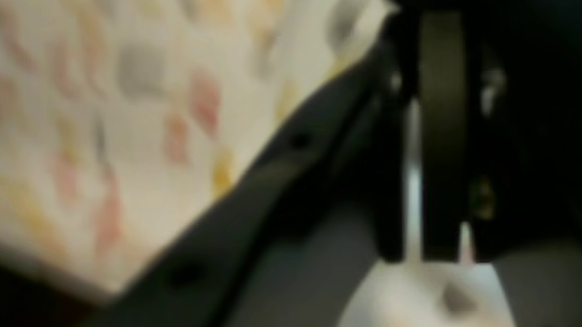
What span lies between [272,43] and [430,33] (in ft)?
0.279

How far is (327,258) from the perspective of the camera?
87 mm

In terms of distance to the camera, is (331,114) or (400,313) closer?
(331,114)

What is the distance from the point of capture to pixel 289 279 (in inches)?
3.00

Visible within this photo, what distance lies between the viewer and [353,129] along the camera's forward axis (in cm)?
8.9

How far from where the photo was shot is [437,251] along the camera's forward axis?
0.103 meters

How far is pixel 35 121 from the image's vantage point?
0.250 metres

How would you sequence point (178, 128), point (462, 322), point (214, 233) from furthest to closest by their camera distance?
point (178, 128) > point (462, 322) > point (214, 233)

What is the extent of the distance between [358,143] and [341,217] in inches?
0.44

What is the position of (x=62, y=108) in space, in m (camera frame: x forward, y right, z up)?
(0.240, -0.082, 0.022)

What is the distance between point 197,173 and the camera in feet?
0.697

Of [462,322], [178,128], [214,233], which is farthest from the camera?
[178,128]

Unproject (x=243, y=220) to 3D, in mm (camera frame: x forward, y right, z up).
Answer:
(75, -5, -7)

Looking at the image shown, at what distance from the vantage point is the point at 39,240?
26.2cm

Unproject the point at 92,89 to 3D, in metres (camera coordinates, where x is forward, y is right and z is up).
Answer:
(0.229, -0.069, 0.028)

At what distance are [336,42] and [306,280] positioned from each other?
0.329 ft

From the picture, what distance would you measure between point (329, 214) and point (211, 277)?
0.021m

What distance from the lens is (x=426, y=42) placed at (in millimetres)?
101

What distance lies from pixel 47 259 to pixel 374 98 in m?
0.203

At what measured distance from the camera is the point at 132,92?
220 mm

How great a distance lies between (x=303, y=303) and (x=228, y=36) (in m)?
0.124

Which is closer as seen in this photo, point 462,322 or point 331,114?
point 331,114

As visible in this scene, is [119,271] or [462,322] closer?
[462,322]
